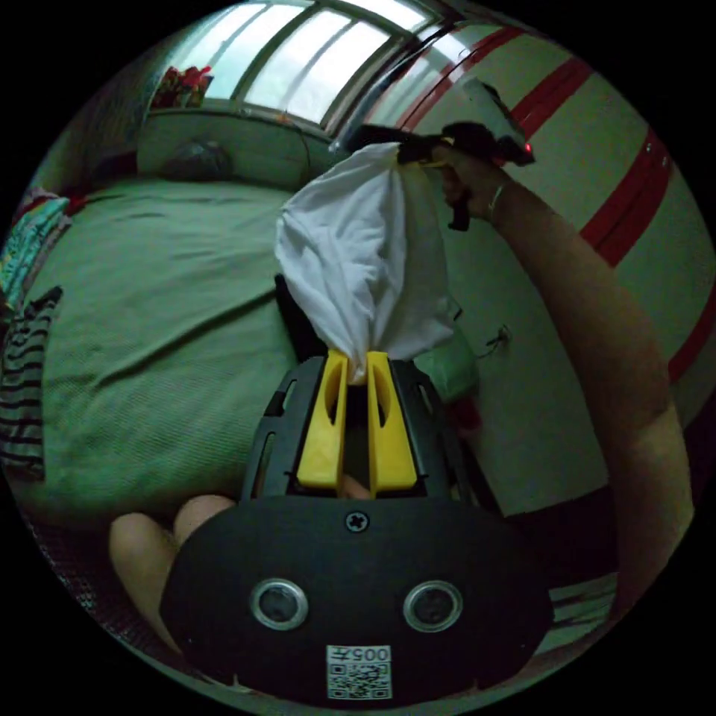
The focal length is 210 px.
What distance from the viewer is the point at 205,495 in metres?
0.259
